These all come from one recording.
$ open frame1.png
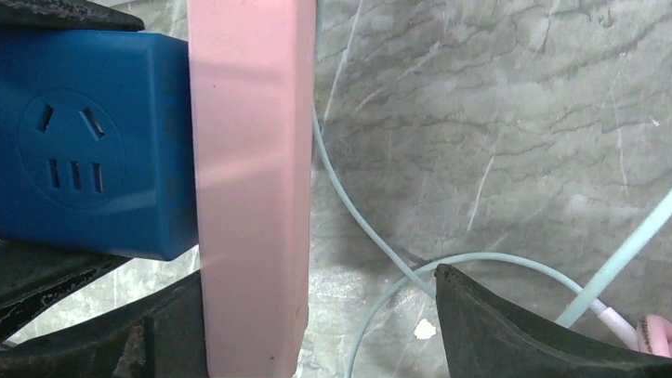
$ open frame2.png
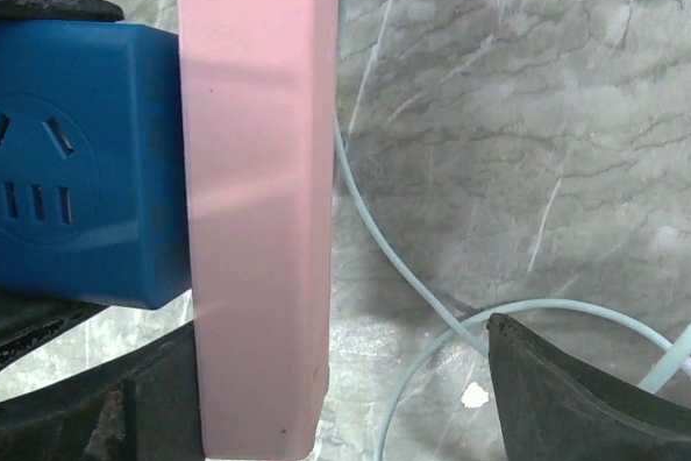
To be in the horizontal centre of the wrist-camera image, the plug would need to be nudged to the right.
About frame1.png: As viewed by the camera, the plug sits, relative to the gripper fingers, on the left.
